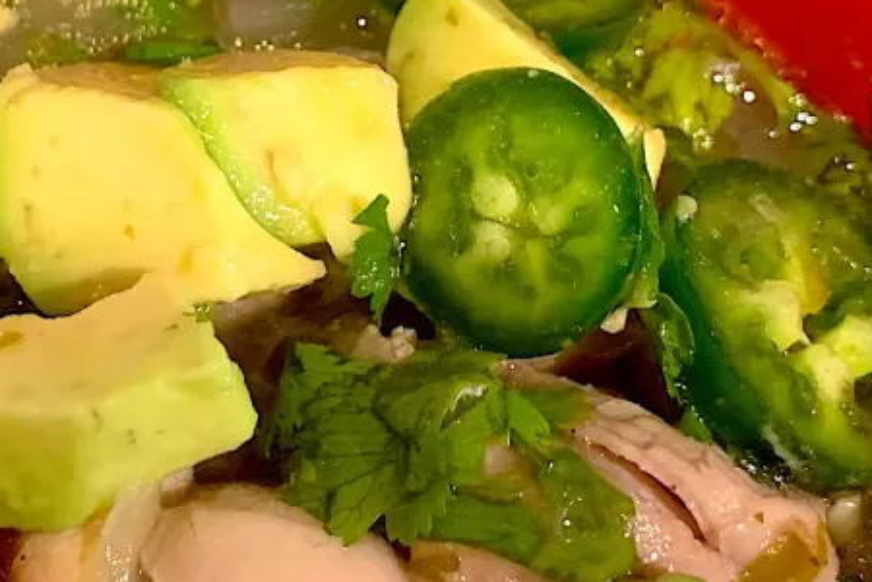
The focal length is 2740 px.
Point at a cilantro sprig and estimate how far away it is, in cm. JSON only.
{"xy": [446, 460], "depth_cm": 22.3}
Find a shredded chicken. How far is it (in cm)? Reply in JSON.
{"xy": [663, 524], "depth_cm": 22.6}
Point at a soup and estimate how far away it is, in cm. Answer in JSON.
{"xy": [243, 503], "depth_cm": 22.6}
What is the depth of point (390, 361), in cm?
23.2
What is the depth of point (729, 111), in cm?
25.8
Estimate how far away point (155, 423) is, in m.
0.209
